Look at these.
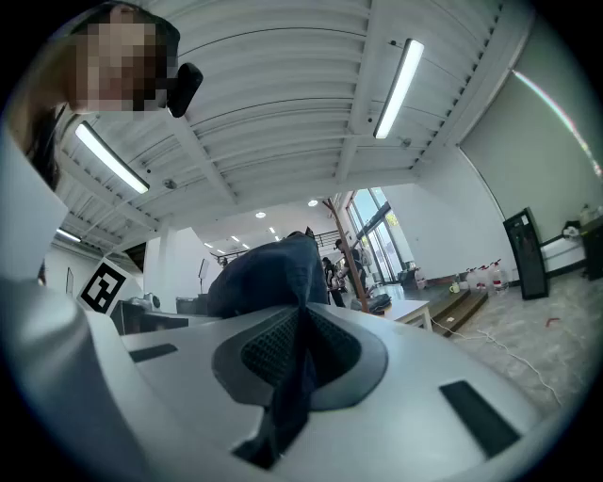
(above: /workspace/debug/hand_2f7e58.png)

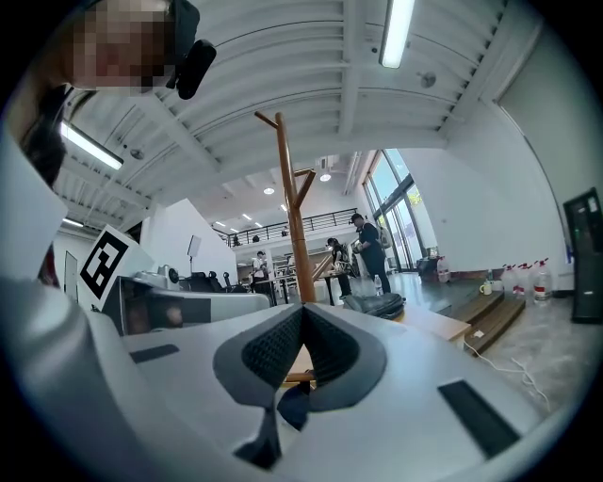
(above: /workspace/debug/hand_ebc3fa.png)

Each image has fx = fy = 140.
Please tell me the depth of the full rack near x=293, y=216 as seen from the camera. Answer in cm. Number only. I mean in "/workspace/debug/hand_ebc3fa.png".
33
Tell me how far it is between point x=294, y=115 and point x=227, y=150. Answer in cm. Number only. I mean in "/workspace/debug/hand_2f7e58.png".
96
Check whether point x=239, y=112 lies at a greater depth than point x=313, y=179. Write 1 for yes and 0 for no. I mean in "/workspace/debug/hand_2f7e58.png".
0
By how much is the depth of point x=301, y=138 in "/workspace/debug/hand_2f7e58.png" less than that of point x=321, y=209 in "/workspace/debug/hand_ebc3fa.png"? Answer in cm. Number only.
558
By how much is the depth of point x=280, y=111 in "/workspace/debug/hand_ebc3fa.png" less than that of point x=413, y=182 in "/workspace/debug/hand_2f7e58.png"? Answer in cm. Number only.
132
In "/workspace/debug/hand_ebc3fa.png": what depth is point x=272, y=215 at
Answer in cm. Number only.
671
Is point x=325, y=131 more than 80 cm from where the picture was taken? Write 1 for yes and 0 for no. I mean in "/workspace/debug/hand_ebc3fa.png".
1
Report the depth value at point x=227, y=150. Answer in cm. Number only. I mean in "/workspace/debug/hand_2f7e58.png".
158
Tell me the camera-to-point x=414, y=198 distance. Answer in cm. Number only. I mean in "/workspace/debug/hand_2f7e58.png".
291
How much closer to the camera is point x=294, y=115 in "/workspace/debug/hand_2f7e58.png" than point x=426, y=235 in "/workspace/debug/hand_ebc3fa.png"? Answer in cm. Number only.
184
